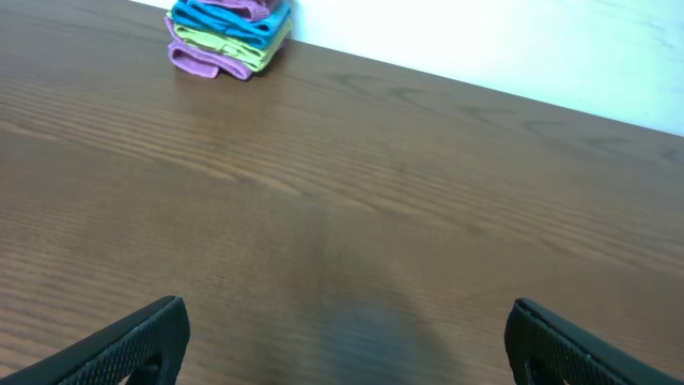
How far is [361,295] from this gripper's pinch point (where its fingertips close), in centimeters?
17.4

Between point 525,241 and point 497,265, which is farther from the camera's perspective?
point 525,241

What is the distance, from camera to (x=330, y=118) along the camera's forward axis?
42.8 centimetres

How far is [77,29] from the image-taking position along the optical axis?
1.519ft

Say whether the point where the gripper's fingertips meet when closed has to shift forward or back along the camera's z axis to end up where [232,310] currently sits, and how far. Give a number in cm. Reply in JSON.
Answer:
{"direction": "forward", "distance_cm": 14.1}

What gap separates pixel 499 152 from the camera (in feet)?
1.473

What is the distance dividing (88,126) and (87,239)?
14.3 cm

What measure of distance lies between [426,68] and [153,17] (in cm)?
45.0

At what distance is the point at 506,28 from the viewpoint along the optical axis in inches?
21.66

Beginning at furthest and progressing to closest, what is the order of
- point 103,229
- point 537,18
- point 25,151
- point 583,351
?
point 537,18, point 25,151, point 103,229, point 583,351

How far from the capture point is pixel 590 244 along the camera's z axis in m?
0.355

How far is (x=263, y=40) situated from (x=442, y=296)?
355mm

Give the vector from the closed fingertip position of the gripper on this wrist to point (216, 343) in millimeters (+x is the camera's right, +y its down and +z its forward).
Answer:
(-80, 62, 124)

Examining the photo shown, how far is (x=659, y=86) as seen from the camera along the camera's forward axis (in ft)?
1.889

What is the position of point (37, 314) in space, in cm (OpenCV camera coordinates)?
(-18.8, 7.5, 21.1)

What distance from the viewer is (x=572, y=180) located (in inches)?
17.13

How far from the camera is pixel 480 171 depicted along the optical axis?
1.342ft

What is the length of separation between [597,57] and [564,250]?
0.404 meters

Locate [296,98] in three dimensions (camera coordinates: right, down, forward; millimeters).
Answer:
(-61, -121, 445)

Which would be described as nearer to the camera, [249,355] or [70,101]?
[249,355]

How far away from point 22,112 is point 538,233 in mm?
521

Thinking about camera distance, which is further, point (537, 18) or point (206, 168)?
point (537, 18)

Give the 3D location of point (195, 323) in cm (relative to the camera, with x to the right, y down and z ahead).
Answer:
(-9.7, 8.5, 22.5)

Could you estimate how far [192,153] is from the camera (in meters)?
0.337

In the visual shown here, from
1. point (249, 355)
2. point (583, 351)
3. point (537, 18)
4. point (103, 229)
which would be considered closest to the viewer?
point (583, 351)

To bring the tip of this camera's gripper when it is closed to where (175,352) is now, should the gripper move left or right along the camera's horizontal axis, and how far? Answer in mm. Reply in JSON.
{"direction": "left", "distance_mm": 43}

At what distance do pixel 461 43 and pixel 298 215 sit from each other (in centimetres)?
44.4
